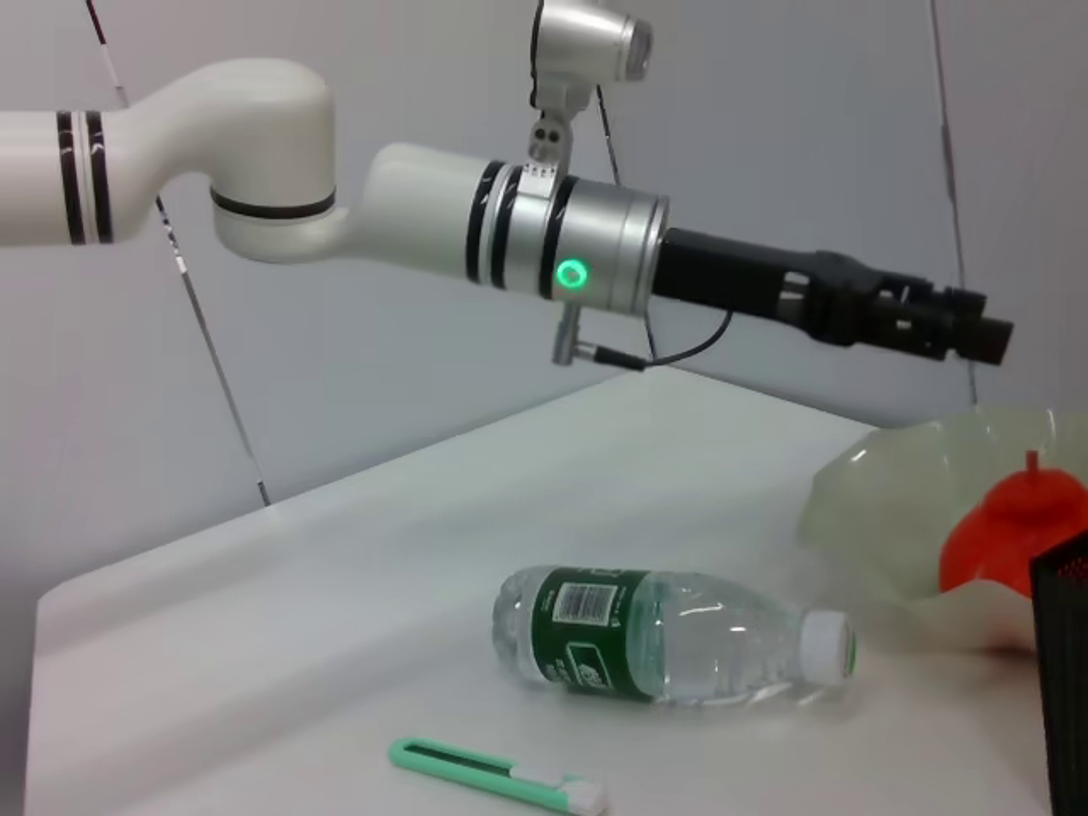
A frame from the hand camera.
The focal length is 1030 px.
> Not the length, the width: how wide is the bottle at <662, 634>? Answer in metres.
about 0.061 metres
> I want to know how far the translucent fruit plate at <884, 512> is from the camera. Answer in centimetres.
about 58.1 centimetres
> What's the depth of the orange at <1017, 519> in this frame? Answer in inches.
about 18.8 inches
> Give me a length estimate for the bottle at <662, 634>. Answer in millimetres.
about 183 millimetres
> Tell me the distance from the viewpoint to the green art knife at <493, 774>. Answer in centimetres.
about 47.3 centimetres
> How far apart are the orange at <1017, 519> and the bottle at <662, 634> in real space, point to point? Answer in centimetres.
about 17.2 centimetres
